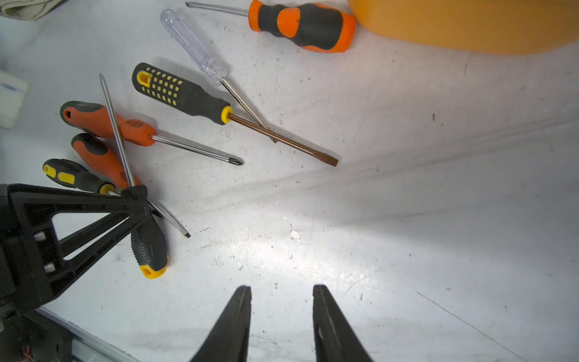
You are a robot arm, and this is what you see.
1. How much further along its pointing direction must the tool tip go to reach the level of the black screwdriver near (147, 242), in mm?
It's 85 millimeters.
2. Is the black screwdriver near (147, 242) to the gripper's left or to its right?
Should be left.
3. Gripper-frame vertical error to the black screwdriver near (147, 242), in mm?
It's 47 millimeters down.
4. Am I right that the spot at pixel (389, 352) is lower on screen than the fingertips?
Yes.
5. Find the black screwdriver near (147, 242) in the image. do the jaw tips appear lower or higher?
The jaw tips are lower in the image.
